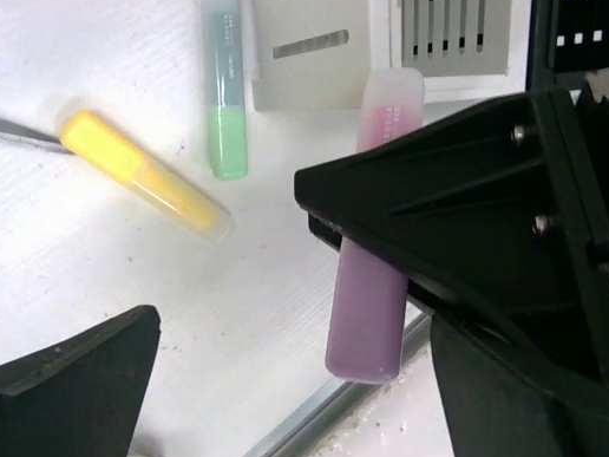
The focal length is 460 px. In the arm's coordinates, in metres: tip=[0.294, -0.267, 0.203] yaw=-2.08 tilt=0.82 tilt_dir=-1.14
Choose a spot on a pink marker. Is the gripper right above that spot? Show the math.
Pink marker: at (365, 339)
Going straight down, the gripper lands at: (150, 230)
Gap right in the image ≈ 0.012 m
Gap up in the image ≈ -0.003 m
Image right, in the arm's axes = (cos(yaw), sin(yaw)) = (cos(-2.08), sin(-2.08)) = (-0.487, -0.873)
Image up, in the arm's axes = (-sin(yaw), cos(yaw)) = (0.873, -0.487)
Move = gap right × image right + gap up × image up = 0.012 × (-0.487, -0.873) + (-0.003) × (0.873, -0.487) = (-0.008, -0.009) m
Target = tip + move = (0.294, -0.267) + (-0.008, -0.009) = (0.286, -0.276) m
Distance to move = √((-0.008)² + (-0.009)²) = 0.012 m
Lined up (within 0.02 m)? 0.012 < 0.02, so yes
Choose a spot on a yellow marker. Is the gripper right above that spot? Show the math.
Yellow marker: at (90, 137)
Going straight down, the gripper lands at: (150, 230)
Gap right in the image ≈ -0.032 m
Gap up in the image ≈ 0.058 m
Image right, in the arm's axes = (cos(yaw), sin(yaw)) = (cos(-2.08), sin(-2.08)) = (-0.487, -0.873)
Image up, in the arm's axes = (-sin(yaw), cos(yaw)) = (0.873, -0.487)
Move = gap right × image right + gap up × image up = -0.032 × (-0.487, -0.873) + 0.058 × (0.873, -0.487) = (0.066, 0.000) m
Target = tip + move = (0.294, -0.267) + (0.066, 0.000) = (0.360, -0.267) m
Distance to move = √(0.066² + 0.000²) = 0.066 m
Lined up (within 0.02 m)? 0.066 ≥ 0.02, so no
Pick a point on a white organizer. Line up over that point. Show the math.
White organizer: at (457, 26)
Going straight down, the gripper lands at: (150, 230)
Gap right in the image ≈ 0.153 m
Gap up in the image ≈ 0.120 m
Image right, in the arm's axes = (cos(yaw), sin(yaw)) = (cos(-2.08), sin(-2.08)) = (-0.487, -0.873)
Image up, in the arm's axes = (-sin(yaw), cos(yaw)) = (0.873, -0.487)
Move = gap right × image right + gap up × image up = 0.153 × (-0.487, -0.873) + 0.120 × (0.873, -0.487) = (0.030, -0.192) m
Target = tip + move = (0.294, -0.267) + (0.030, -0.192) = (0.324, -0.459) m
Distance to move = √(0.030² + (-0.192)²) = 0.194 m
Lined up to begin with (within 0.02 m)? 0.194 ≥ 0.02, so no
